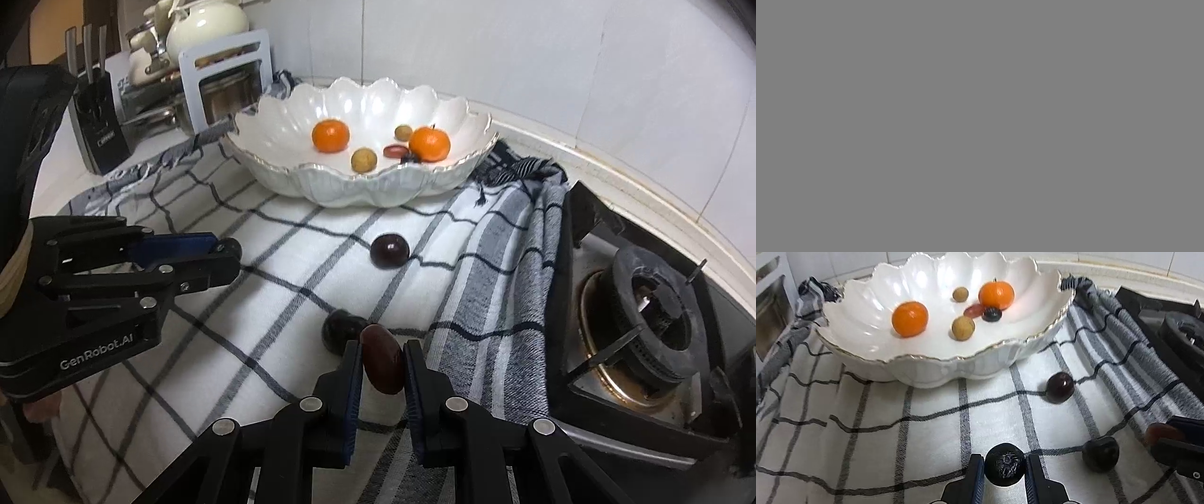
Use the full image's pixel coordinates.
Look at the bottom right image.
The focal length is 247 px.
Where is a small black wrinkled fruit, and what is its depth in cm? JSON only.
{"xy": [1004, 469], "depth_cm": 11.5}
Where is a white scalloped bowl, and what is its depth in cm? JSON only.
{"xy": [943, 363], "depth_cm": 16.1}
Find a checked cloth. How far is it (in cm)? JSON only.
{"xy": [846, 446], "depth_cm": 17.9}
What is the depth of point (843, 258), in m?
0.304
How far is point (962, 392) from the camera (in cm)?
22.6
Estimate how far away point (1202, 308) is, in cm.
43.7
